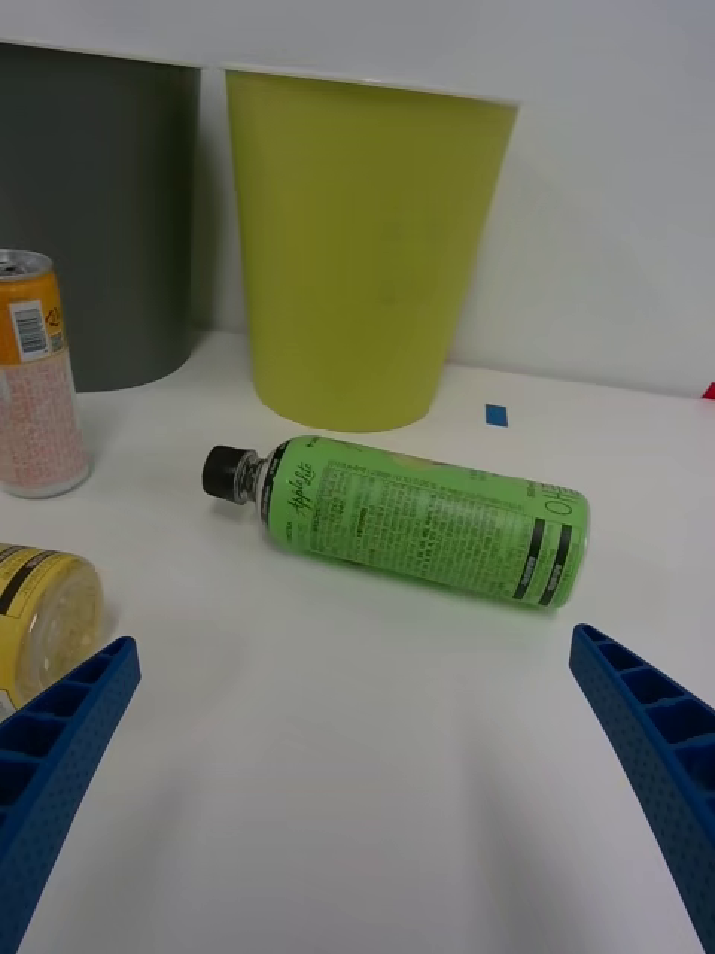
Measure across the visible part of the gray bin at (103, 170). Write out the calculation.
Actual size ≈ 22.6 cm
Edges: (86, 390), (100, 57)
Size in pixels = √((100 - 86)² + (390 - 57)²) = 333 px
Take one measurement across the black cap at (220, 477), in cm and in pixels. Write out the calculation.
Actual size ≈ 3.0 cm
Edges: (216, 497), (229, 447)
Size in pixels = √((229 - 216)² + (497 - 447)²) = 52 px
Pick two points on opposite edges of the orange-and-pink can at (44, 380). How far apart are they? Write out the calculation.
Actual size ≈ 13.7 cm
Edges: (44, 257), (44, 497)
Size in pixels = 497 - 257 = 240 px
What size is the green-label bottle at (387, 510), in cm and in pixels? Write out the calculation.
Actual size ≈ 20.3 cm
Edges: (205, 470), (583, 554)
Size in pixels = √((583 - 205)² + (554 - 470)²) = 387 px
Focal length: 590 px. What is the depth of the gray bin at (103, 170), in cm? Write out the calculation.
Distance = focal length × actual size / size in pixels = 590 × 22.6 / 333 = 40.0 cm
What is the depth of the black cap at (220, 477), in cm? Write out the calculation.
Distance = focal length × actual size / size in pixels = 590 × 3.0 / 52 = 34.0 cm
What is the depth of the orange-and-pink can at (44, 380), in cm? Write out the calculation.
Distance = focal length × actual size / size in pixels = 590 × 13.7 / 240 = 33.7 cm
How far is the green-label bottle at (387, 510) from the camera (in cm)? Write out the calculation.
Distance = focal length × actual size / size in pixels = 590 × 20.3 / 387 = 30.9 cm
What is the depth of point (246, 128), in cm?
35.6
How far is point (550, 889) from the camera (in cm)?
20.5
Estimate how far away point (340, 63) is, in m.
0.457
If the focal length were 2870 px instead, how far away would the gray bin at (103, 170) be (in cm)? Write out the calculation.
Distance = focal length × actual size / size in pixels = 2870 × 22.6 / 333 = 194.8 cm
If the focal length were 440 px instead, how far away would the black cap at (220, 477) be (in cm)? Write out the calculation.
Distance = focal length × actual size / size in pixels = 440 × 3.0 / 52 = 25.4 cm
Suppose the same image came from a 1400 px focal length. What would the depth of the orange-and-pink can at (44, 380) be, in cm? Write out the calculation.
Distance = focal length × actual size / size in pixels = 1400 × 13.7 / 240 = 79.9 cm
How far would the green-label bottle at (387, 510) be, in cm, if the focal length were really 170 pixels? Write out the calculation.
Distance = focal length × actual size / size in pixels = 170 × 20.3 / 387 = 8.9 cm
